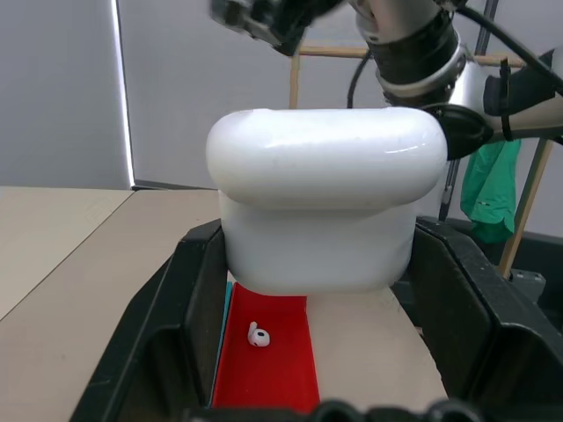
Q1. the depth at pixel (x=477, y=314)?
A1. 61 mm

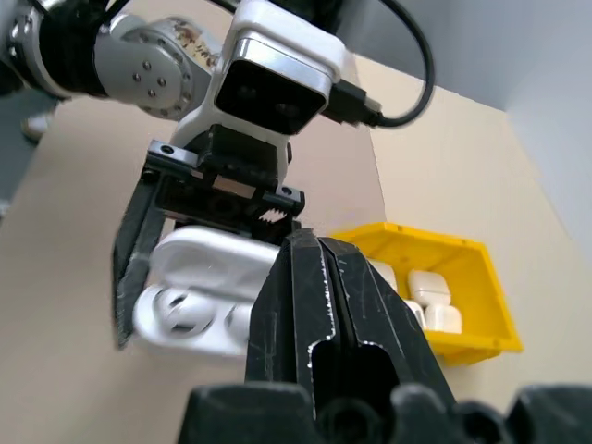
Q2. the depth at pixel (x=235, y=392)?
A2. 47 mm

